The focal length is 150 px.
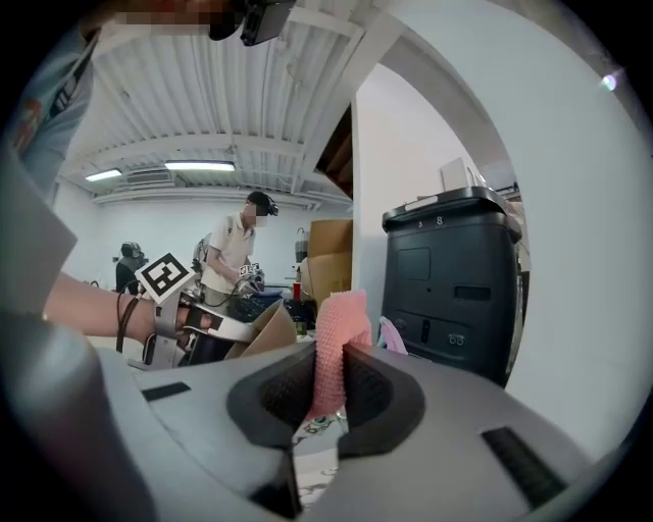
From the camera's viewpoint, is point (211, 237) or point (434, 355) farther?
point (211, 237)

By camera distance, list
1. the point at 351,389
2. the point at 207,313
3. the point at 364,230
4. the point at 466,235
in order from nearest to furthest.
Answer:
the point at 351,389, the point at 207,313, the point at 466,235, the point at 364,230

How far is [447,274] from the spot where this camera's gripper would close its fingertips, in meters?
0.53

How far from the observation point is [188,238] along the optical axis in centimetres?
271.4

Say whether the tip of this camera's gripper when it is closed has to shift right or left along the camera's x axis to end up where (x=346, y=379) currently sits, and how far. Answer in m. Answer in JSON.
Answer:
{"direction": "right", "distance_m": 0.019}

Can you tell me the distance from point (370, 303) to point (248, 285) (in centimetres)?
77.8

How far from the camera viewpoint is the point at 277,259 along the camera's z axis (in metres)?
3.50

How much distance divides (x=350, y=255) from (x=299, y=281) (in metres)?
0.57

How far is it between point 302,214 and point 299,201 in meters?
0.40

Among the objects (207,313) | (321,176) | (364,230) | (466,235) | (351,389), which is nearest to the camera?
(351,389)

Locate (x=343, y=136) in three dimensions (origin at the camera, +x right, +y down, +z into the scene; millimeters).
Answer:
(190, -1749, 1706)

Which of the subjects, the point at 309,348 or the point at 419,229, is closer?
the point at 309,348

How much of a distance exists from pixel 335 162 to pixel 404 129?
1.27m

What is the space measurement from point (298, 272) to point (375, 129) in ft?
4.76

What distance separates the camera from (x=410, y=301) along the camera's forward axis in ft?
1.84

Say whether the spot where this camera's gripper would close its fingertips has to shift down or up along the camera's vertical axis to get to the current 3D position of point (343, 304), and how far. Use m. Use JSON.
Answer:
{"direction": "up", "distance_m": 0.026}

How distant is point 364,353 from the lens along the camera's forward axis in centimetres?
8.5

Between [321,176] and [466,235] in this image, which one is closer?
[466,235]

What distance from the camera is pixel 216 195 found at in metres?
2.73

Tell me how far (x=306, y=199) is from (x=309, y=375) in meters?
3.72

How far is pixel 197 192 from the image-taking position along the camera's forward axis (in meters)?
2.49

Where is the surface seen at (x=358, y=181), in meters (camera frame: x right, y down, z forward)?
(0.196, -0.560, 0.939)

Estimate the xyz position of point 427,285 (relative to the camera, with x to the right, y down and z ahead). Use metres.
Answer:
(0.355, 0.072, 0.504)

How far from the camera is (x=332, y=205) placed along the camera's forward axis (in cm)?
399.6

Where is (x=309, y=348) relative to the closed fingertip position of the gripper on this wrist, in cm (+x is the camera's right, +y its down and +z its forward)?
(-0.6, 0.2, -1.0)

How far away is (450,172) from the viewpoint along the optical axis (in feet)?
3.94

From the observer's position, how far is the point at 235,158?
1881 mm
